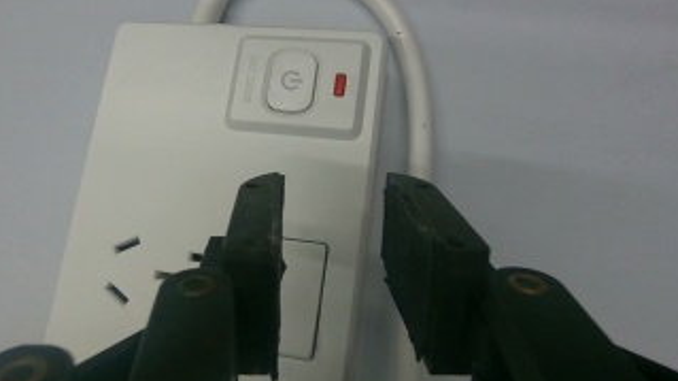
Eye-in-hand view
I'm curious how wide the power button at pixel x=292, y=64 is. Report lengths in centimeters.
1.3
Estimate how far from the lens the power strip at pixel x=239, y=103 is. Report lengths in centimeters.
13.1
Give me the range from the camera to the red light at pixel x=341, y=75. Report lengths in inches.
5.0
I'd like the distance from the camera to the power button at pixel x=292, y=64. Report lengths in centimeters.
13.0
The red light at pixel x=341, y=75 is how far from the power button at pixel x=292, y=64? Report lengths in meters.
0.014
